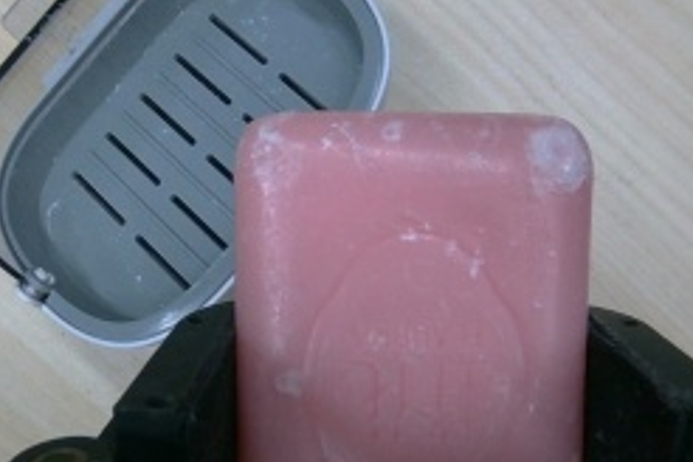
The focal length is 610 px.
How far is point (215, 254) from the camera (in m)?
0.183
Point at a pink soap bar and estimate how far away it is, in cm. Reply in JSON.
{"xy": [409, 254], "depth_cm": 8.1}
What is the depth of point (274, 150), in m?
0.081
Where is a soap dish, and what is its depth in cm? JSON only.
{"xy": [159, 57], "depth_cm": 19.3}
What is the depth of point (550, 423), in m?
0.085
